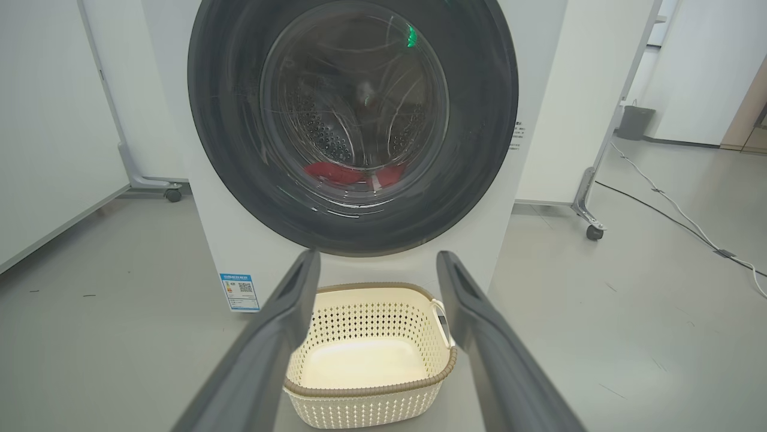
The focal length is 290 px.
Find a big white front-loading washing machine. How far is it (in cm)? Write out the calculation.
Pixel: (355, 104)
Edge pixels: (183, 155), (525, 155)
Span in pixels = 525 - 183 = 342 px
Actual span ≈ 58.6 cm
Distance from the camera = focal length · actual span / span in pixels = 290 · 58.6 / 342 = 49.7 cm
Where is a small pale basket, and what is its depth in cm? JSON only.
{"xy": [371, 365], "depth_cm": 61.5}
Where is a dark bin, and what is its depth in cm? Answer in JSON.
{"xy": [637, 116], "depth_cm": 272.8}
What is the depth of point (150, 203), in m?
1.204
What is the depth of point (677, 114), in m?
2.669
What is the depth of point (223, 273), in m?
0.619
